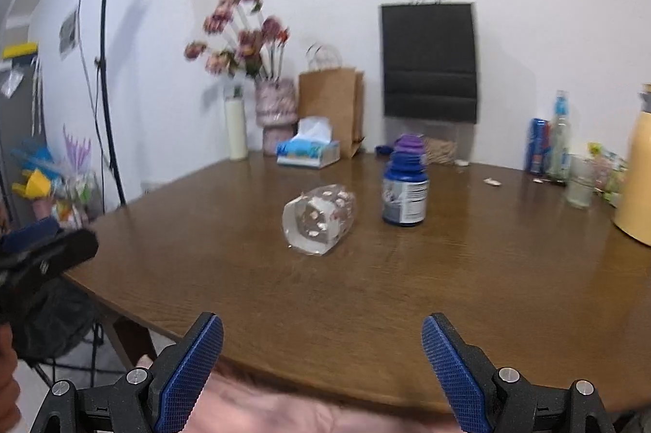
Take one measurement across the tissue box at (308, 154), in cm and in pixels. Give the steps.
Actual size ≈ 15.8 cm
Edges: (276, 155), (339, 154)
Apparent size = √((339 - 276)² + (155 - 154)²) = 63 px
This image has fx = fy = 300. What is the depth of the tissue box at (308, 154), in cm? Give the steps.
Distance from the camera = focal length × actual size / apparent size = 300 × 15.8 / 63 = 75.2 cm
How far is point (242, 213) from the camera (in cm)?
46.3
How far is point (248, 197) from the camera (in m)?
0.530
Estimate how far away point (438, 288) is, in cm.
27.6
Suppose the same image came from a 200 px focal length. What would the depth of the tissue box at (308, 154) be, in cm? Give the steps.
Distance from the camera = focal length × actual size / apparent size = 200 × 15.8 / 63 = 50.2 cm
